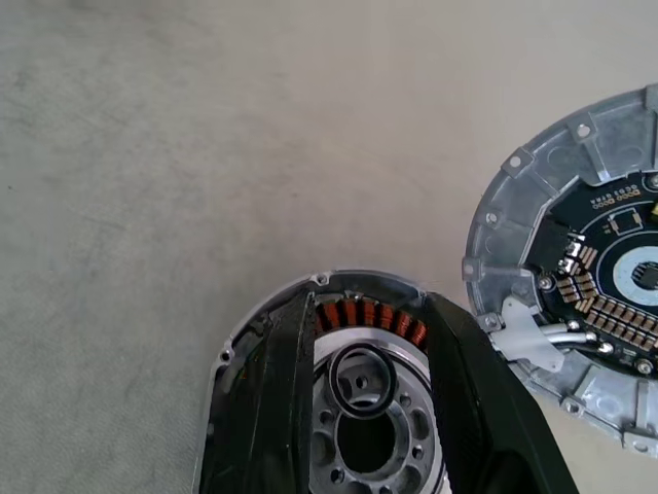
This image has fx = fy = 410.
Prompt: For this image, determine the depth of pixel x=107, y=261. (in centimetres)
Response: ~11.8 cm

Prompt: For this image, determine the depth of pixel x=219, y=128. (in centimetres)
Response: ~15.3 cm

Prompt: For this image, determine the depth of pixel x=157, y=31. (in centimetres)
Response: ~16.1 cm

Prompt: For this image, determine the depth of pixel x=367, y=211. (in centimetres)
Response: ~16.5 cm

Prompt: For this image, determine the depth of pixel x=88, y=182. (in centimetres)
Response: ~12.6 cm

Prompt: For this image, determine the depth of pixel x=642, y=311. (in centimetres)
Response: ~9.5 cm

